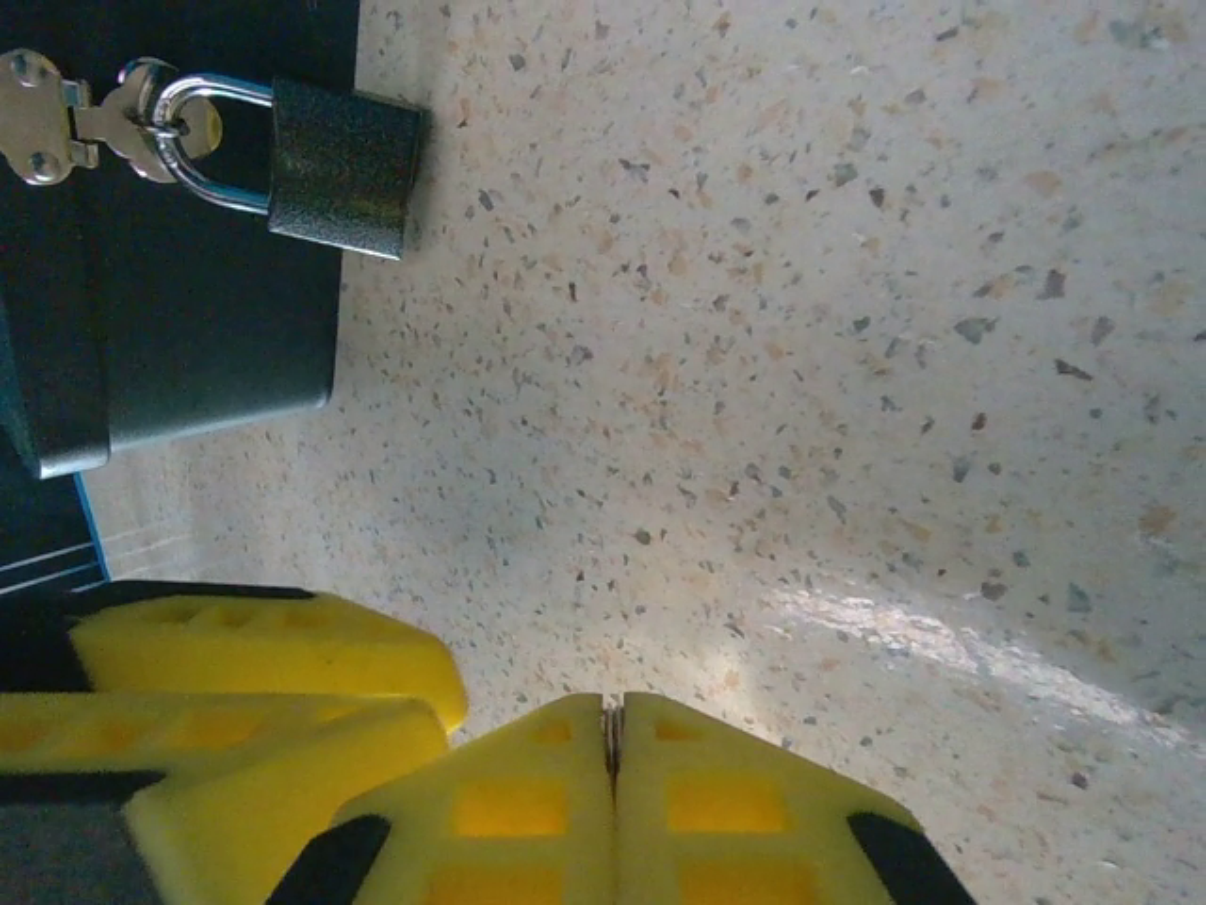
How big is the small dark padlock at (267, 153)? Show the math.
Physical size: about 5.0 cm
Opposite edges: (155, 130), (412, 184)
Size in the image = sqrt((412 - 155)^2 + (184 - 130)^2) = 263 px
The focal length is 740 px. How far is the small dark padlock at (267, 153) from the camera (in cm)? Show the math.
Depth = focal length * physical size / size in the image = 740 * 5.0 / 263 = 14.1 cm
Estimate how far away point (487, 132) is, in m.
0.144
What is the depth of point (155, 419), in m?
0.182
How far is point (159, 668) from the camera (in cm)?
12.0
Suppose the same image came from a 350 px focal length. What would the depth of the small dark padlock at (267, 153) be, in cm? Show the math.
Depth = focal length * physical size / size in the image = 350 * 5.0 / 263 = 6.7 cm
